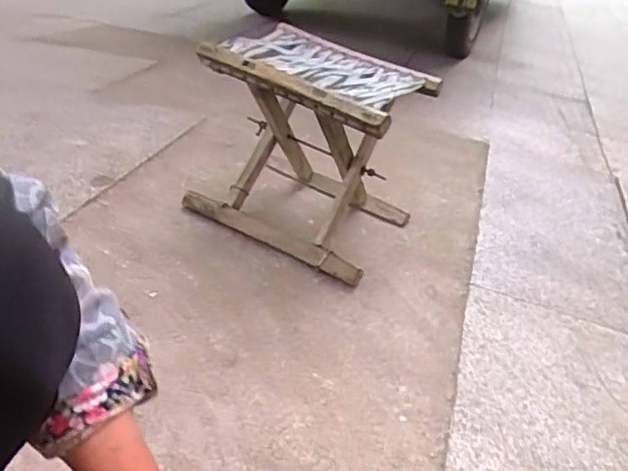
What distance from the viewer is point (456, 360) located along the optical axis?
743 mm

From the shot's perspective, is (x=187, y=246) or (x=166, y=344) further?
(x=187, y=246)

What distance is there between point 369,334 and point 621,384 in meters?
0.34

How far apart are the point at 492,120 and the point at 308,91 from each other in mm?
1044

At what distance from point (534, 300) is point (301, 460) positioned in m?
0.50

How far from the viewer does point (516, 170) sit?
4.328 feet

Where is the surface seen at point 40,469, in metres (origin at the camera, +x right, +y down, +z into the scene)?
(-0.257, 0.220, 0.515)

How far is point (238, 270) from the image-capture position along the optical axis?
2.853 feet

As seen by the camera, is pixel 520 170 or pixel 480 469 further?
pixel 520 170

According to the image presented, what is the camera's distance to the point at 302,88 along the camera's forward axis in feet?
2.70

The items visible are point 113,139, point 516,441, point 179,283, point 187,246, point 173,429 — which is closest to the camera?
point 173,429

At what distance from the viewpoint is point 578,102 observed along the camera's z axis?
72.53 inches

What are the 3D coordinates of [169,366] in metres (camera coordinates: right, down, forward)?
(-0.175, 0.158, 0.664)

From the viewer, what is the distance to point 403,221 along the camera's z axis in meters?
1.05

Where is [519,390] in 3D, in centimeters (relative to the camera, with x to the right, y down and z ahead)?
(26.9, 20.2, 71.7)

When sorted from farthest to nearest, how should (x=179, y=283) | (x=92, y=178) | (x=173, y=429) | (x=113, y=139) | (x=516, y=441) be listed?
(x=113, y=139) > (x=92, y=178) > (x=179, y=283) > (x=516, y=441) > (x=173, y=429)

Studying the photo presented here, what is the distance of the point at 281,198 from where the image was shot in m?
1.10

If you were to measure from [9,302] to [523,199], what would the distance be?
1131mm

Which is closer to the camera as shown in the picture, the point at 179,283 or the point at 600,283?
the point at 179,283

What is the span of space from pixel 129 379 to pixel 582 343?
27.20 inches

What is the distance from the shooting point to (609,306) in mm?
896

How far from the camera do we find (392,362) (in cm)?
72.6

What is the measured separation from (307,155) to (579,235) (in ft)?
1.87
